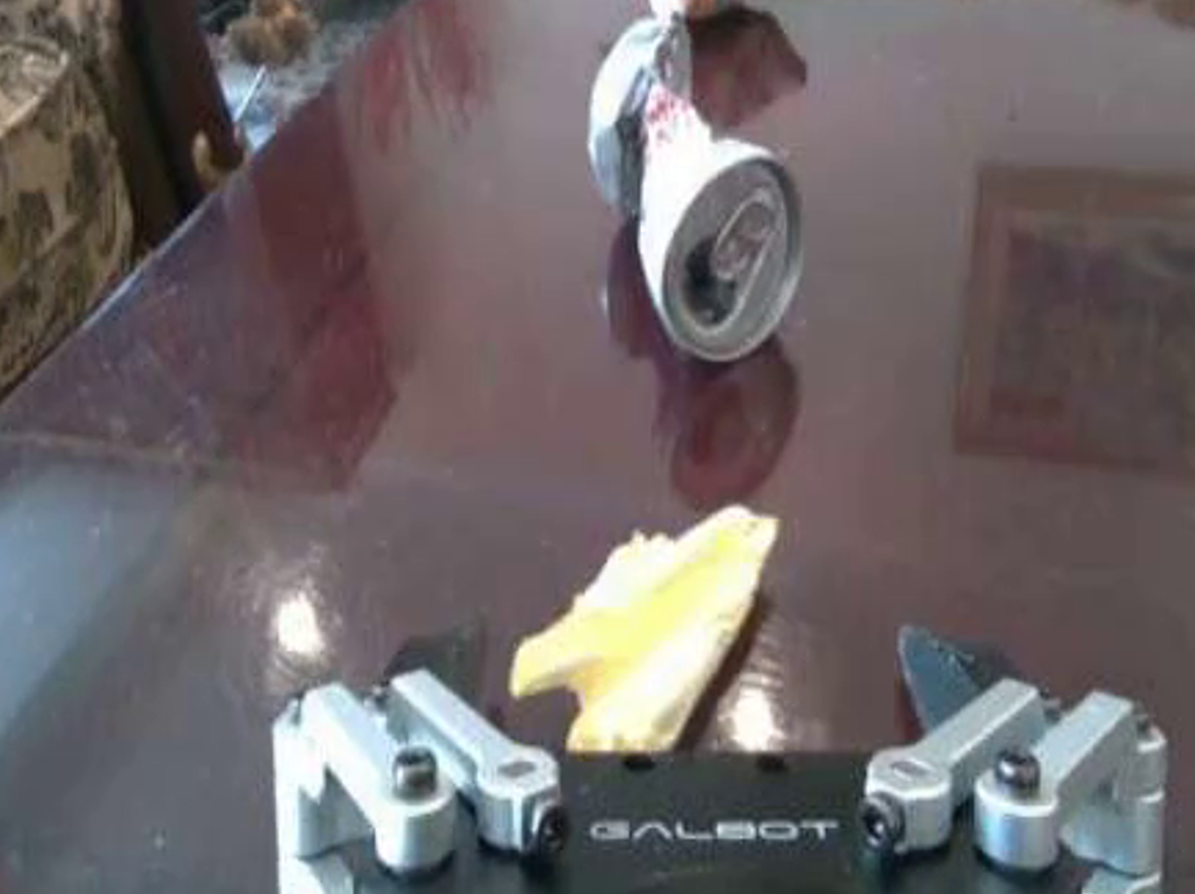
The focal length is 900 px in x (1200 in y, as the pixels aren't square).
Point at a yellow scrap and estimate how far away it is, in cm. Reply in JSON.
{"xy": [649, 624], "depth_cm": 22.1}
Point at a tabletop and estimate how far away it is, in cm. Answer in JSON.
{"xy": [1124, 42], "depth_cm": 44.5}
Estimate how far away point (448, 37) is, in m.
0.517
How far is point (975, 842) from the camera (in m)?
0.120
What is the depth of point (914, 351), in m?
0.295
